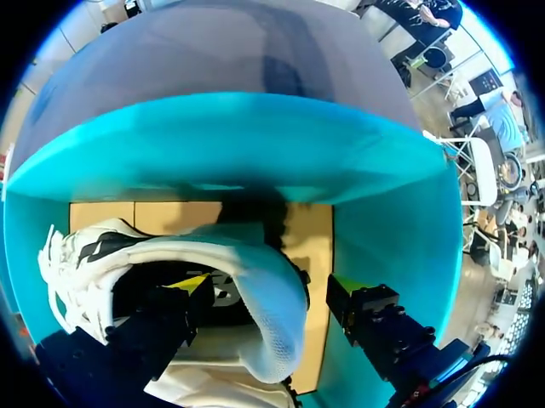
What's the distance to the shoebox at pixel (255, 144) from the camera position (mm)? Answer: It's roughly 58 millimeters from the lens.
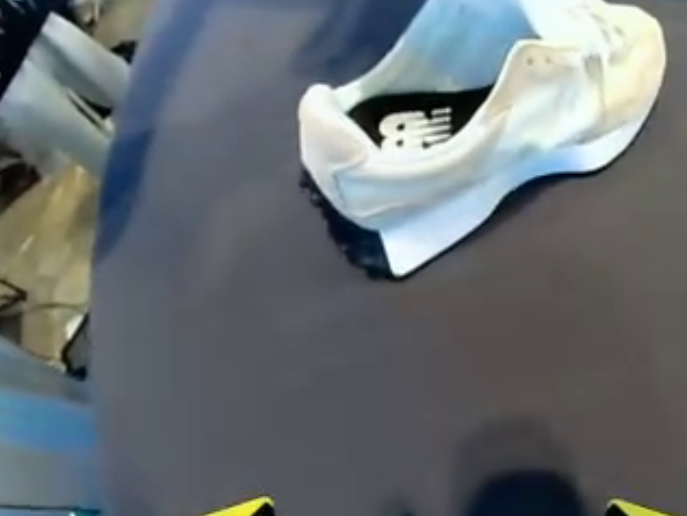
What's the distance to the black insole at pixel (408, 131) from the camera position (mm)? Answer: It's roughly 261 millimeters from the lens.
